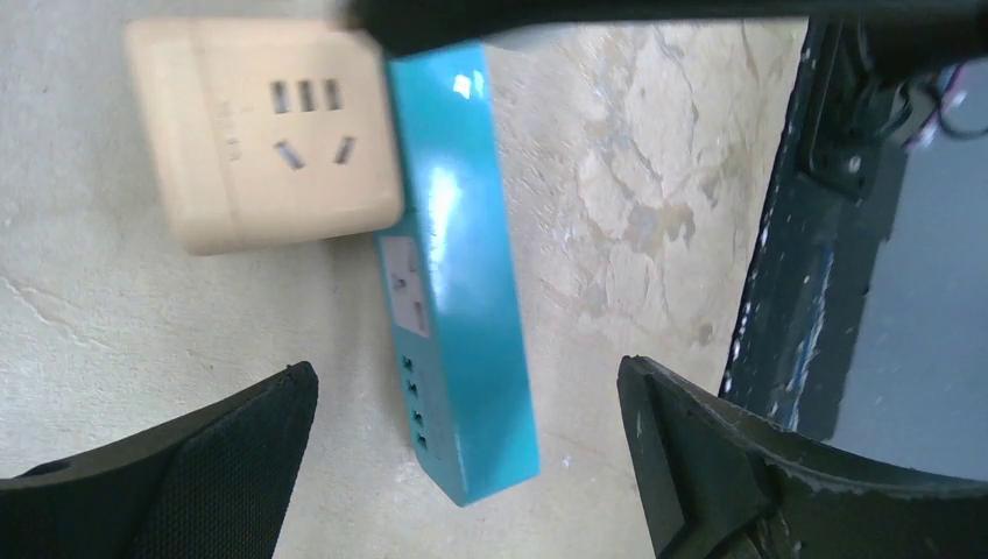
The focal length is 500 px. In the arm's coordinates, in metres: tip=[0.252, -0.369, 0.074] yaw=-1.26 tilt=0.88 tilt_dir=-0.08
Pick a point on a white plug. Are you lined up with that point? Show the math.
White plug: at (262, 90)
Where the gripper would land if lowered straight down: (459, 357)
Offset right in the image: about -0.056 m
Offset up in the image: about 0.072 m
Image right, in the arm's axes = (cos(yaw), sin(yaw)) = (cos(-1.26), sin(-1.26)) = (0.306, -0.952)
Image up, in the arm's axes = (-sin(yaw), cos(yaw)) = (0.952, 0.306)
Move = offset right * image right + offset up * image up = -0.056 * (0.306, -0.952) + 0.072 * (0.952, 0.306) = (0.051, 0.075) m
Target = tip + move = (0.252, -0.369) + (0.051, 0.075) = (0.303, -0.294) m
Distance to move = sqrt(0.051^2 + 0.075^2) = 0.091 m
Lined up (within 0.02 m)? 0.091 >= 0.02, so no
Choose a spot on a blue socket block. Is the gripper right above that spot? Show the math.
Blue socket block: at (444, 250)
Where the gripper would land if lowered straight down: (459, 357)
Offset right in the image: about -0.006 m
Offset up in the image: about 0.034 m
Image right, in the arm's axes = (cos(yaw), sin(yaw)) = (cos(-1.26), sin(-1.26)) = (0.306, -0.952)
Image up, in the arm's axes = (-sin(yaw), cos(yaw)) = (0.952, 0.306)
Move = offset right * image right + offset up * image up = -0.006 * (0.306, -0.952) + 0.034 * (0.952, 0.306) = (0.031, 0.016) m
Target = tip + move = (0.252, -0.369) + (0.031, 0.016) = (0.283, -0.353) m
Distance to move = sqrt(0.031^2 + 0.016^2) = 0.035 m
Lined up (within 0.02 m)? 0.035 >= 0.02, so no
